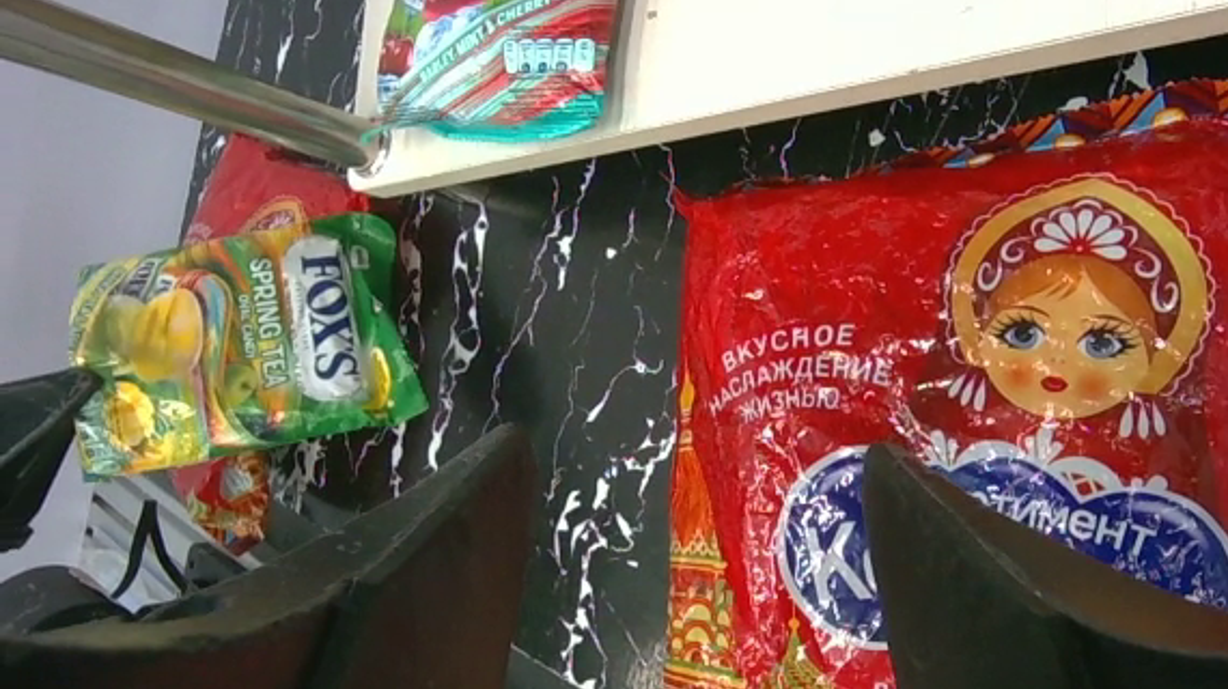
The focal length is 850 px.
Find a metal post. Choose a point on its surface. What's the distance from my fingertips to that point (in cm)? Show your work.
Where the fingertips would meet: pixel (687, 459), depth: about 14.9 cm
Metal post: pixel (46, 37), depth: about 29.4 cm
Ahead = object depth - fingertip depth = 29.4 - 14.9 = 14.5 cm
Right of the fingertips: about -22.8 cm
Down from the fingertips: about -12.9 cm
Straight-line distance = sqrt(ahead^2 + right^2 + down^2) = sqrt(14.5^2 + (-22.8)^2 + (-12.9)^2) = 29.9 cm
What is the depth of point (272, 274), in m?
0.423
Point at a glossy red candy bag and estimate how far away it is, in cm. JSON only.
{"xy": [1069, 317], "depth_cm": 23.2}
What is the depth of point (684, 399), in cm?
31.5
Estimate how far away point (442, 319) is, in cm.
46.4
